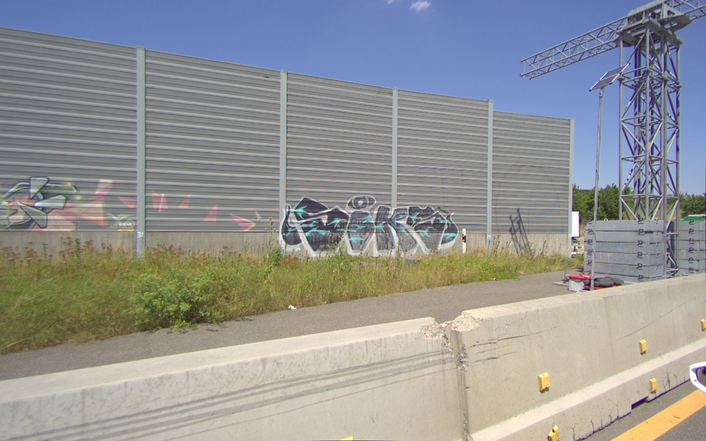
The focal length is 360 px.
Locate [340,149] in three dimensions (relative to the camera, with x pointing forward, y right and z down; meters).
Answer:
(12.33, -0.52, -2.41)

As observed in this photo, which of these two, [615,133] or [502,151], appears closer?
[615,133]

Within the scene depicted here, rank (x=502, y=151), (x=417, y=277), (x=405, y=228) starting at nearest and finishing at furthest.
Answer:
(x=417, y=277)
(x=405, y=228)
(x=502, y=151)

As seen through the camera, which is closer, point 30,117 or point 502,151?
point 30,117

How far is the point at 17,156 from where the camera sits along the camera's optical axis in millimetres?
9286

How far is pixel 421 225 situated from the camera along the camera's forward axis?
1343 centimetres

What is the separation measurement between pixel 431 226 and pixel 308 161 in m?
5.09

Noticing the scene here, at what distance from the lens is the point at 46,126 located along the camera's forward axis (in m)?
9.47

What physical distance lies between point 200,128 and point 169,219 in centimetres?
272

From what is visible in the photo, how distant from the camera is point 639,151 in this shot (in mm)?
8530

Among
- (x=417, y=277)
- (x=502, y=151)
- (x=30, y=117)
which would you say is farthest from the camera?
(x=502, y=151)

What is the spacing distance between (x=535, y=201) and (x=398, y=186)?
6106 mm

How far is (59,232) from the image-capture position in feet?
31.6

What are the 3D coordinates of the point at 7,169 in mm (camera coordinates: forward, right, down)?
(9188, -8847, -1298)

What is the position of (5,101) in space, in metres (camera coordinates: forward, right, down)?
(9.18, -8.89, -2.96)

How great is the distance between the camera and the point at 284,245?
1175cm

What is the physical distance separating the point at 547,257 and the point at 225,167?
11.7 meters

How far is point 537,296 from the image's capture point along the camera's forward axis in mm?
7176

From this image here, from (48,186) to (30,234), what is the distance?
1.25 metres

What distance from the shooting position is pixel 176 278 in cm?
526

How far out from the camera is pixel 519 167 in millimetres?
14617

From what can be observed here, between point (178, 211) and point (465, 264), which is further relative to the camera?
point (178, 211)

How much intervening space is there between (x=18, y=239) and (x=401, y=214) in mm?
11081
